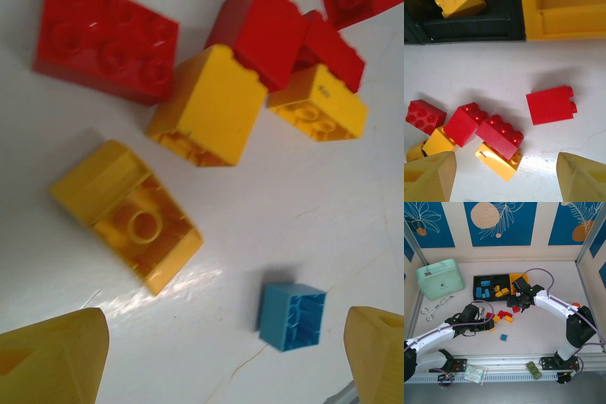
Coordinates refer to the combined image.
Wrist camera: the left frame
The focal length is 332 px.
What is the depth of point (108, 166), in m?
0.12
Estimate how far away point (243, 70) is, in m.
0.14
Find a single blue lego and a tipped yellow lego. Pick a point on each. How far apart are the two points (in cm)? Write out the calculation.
Single blue lego: pixel (291, 315), depth ≈ 19.3 cm
Tipped yellow lego: pixel (127, 215), depth ≈ 12.7 cm
Difference in the image plane ≈ 9.9 cm
Depth difference = 19.3 - 12.7 = 6.6 cm
Total distance = √(difference in the image plane² + depth difference²) = √(9.9² + 6.6²) = 11.9 cm
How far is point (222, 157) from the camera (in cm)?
13.5
